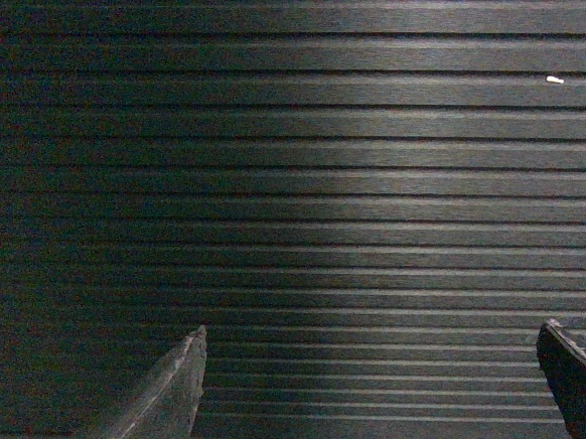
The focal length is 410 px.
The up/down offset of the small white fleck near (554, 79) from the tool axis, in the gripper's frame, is 3.3 cm up.
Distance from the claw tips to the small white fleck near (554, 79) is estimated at 26.7 cm.
